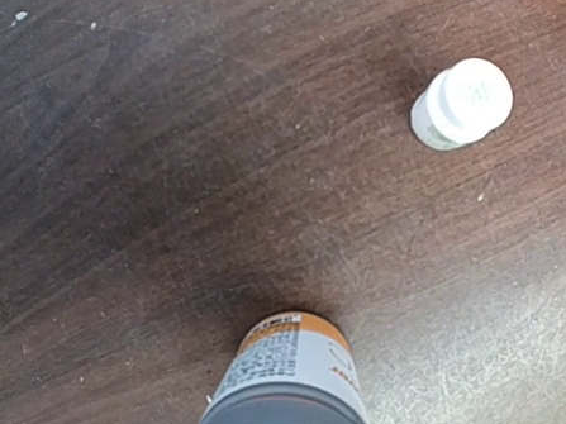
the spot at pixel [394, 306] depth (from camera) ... 18.5 cm
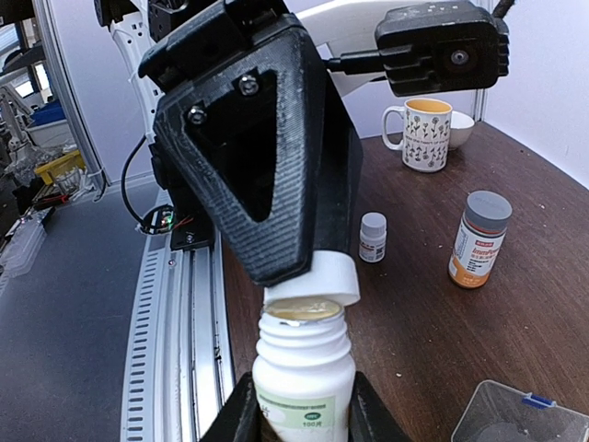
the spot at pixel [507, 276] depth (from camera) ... 33.2 cm
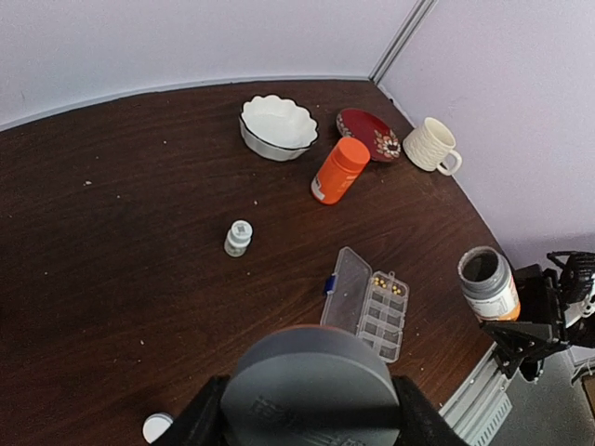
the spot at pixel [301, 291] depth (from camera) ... 41.5 cm
